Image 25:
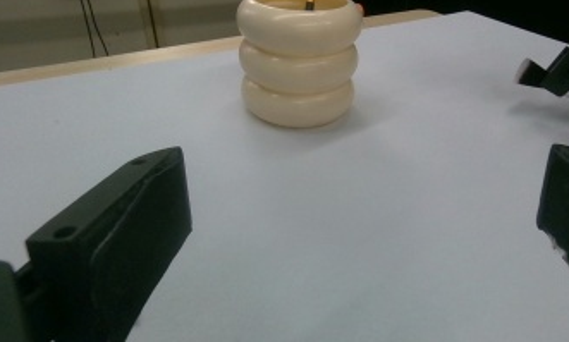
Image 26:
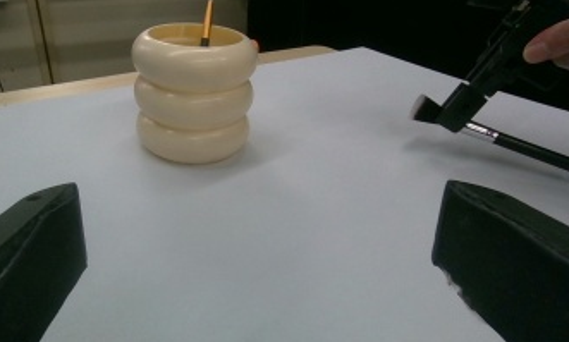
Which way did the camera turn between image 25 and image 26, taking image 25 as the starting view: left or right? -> Right.
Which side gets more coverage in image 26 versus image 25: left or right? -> Right.
